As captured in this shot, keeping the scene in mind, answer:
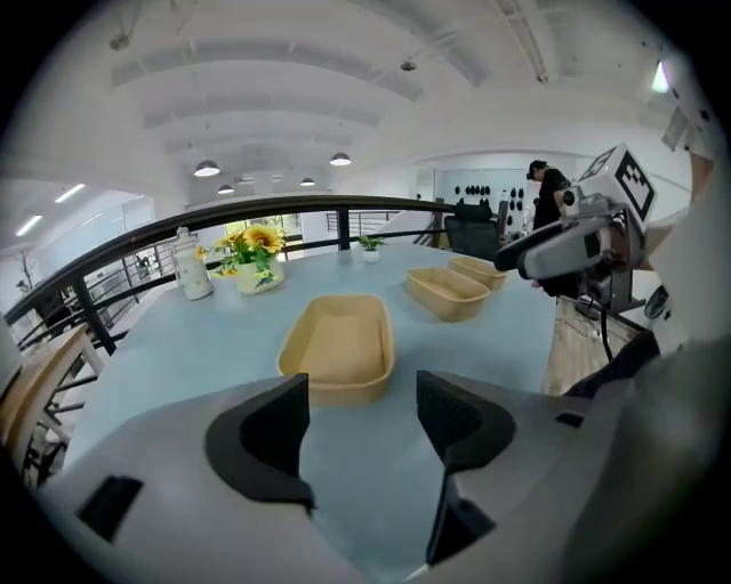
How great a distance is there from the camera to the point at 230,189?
169.38 inches

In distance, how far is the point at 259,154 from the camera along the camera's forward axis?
12.581 feet

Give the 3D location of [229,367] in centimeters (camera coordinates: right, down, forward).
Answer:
(-18.8, 10.7, 18.9)

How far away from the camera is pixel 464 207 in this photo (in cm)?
130.3

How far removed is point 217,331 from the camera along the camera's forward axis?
0.256 m

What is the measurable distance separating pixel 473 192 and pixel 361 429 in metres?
5.859

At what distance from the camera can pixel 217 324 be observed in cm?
27.4

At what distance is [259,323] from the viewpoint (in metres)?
0.285

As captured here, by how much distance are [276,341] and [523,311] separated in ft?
1.583

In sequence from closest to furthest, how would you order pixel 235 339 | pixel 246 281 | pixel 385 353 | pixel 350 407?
pixel 350 407, pixel 385 353, pixel 235 339, pixel 246 281

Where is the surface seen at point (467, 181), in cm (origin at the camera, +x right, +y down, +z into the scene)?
(299.8, -319.5, 410.6)

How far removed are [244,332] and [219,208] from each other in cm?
59.6

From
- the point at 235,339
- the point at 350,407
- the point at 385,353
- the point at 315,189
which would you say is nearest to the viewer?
the point at 350,407

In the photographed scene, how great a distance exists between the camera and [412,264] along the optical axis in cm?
59.0

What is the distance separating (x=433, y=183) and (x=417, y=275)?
5.770m

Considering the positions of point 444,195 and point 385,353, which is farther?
point 444,195

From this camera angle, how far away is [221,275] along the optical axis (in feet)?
1.136

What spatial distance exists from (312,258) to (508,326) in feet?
2.186

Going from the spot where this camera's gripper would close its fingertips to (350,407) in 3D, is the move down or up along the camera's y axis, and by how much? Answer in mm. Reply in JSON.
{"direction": "down", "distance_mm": 66}

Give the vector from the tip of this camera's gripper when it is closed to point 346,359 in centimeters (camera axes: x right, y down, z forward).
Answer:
(-3.2, 3.5, 10.0)

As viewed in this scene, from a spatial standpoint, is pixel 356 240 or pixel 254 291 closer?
pixel 254 291

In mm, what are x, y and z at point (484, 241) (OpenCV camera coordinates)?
(1030, -428, 1280)

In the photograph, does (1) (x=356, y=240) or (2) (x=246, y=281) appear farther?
(1) (x=356, y=240)

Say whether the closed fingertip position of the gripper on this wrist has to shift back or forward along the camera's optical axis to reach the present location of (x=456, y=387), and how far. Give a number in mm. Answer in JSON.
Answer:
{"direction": "back", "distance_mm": 48}

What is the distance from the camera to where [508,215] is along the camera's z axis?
3558 millimetres

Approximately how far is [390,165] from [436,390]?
540.2cm

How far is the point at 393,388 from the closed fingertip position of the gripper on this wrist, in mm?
89
